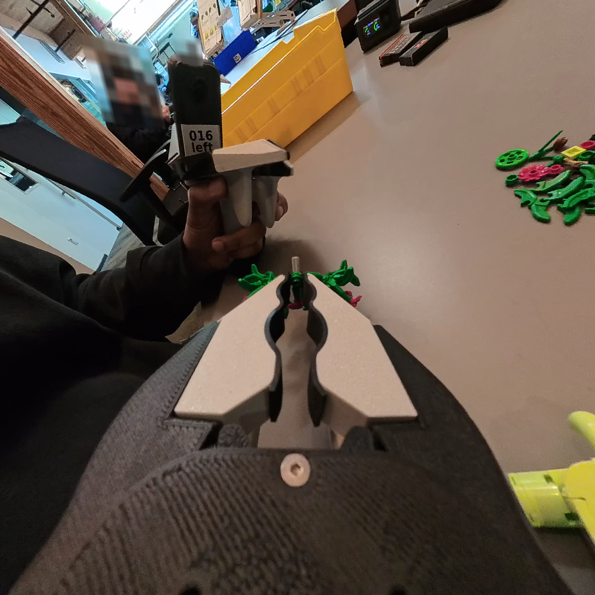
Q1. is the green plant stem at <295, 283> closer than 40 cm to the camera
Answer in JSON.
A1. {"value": true}

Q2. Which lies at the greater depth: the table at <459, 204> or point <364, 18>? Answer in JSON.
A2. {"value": "point <364, 18>"}

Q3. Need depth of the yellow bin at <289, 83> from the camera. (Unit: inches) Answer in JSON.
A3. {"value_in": 15.5}

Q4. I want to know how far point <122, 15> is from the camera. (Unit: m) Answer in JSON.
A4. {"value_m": 4.454}

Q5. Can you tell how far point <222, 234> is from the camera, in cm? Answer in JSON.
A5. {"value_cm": 27.8}

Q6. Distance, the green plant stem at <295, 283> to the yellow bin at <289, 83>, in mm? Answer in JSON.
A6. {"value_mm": 413}

